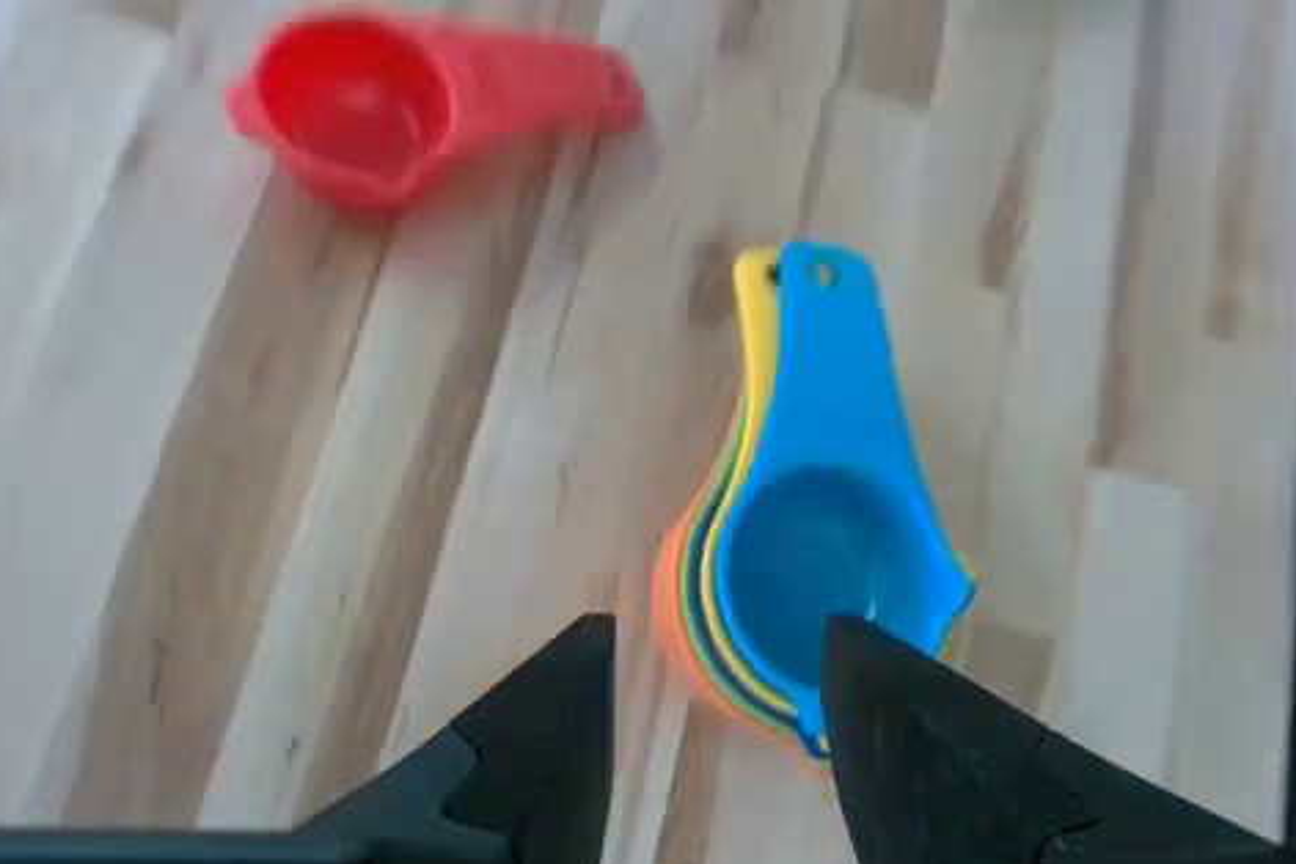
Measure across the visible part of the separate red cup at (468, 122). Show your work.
Real size ≈ 13.0 cm
Endpoints: (228, 106), (621, 133)
Size in the image = √((621 − 228)² + (133 − 106)²) = 394 px
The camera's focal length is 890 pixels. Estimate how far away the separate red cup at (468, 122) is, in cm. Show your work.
Depth = focal length × real size ÷ size in the image = 890 × 13.0 ÷ 394 = 29.4 cm
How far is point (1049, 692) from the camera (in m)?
0.314
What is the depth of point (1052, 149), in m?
0.362
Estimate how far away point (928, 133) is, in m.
0.351
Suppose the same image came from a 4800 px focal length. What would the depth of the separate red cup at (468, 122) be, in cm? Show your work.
Depth = focal length × real size ÷ size in the image = 4800 × 13.0 ÷ 394 = 158.4 cm
